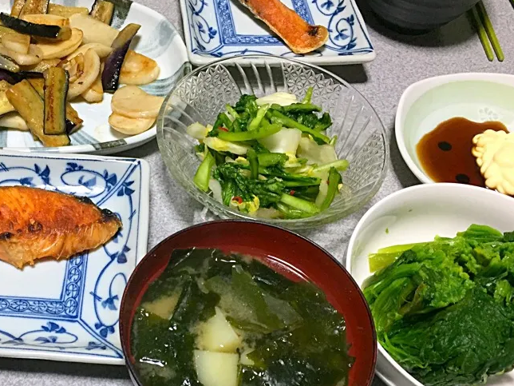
Operator: Say the depth of the red lacquer soup bowl at (289, 265).
A. 22.3 centimeters
B. 67.9 centimeters
C. 38.9 centimeters
Robot: C
